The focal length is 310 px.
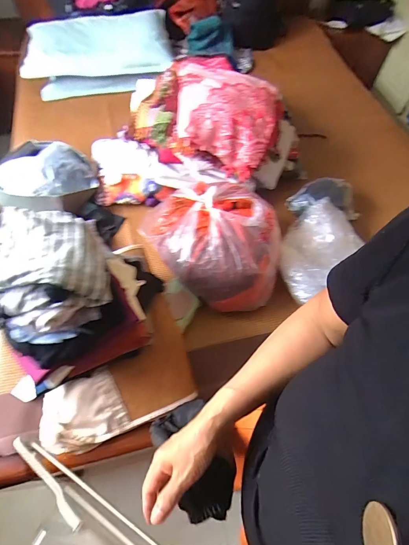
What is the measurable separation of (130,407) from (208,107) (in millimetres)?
894

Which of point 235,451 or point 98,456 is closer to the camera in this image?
point 235,451

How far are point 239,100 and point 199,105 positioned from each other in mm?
136

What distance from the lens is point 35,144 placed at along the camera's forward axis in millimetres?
1243

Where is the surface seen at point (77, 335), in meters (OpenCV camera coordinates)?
(-0.231, 0.114, 0.566)

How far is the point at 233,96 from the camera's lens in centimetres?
100.6

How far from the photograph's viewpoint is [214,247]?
859mm

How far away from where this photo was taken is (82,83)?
1.617 metres

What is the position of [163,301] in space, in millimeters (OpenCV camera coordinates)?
(-117, 82, 878)

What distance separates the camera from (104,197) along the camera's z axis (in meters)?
1.179

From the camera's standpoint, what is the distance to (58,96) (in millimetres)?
1685

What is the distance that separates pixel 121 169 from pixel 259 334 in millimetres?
782

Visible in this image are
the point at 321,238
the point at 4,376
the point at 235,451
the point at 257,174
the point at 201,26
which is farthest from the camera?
the point at 201,26

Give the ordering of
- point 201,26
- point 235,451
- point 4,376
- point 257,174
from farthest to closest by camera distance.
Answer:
point 201,26, point 257,174, point 4,376, point 235,451

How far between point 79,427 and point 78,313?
13.17 inches

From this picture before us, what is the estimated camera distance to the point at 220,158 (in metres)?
1.048

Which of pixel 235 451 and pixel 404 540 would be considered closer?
pixel 404 540

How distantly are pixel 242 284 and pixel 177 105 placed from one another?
0.664 meters

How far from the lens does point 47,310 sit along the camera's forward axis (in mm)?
525

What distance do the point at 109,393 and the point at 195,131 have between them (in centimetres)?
78.9

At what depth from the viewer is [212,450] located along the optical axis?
1.263 feet

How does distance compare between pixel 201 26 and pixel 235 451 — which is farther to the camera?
pixel 201 26

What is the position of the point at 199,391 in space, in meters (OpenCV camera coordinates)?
(-0.012, 0.325, 0.847)
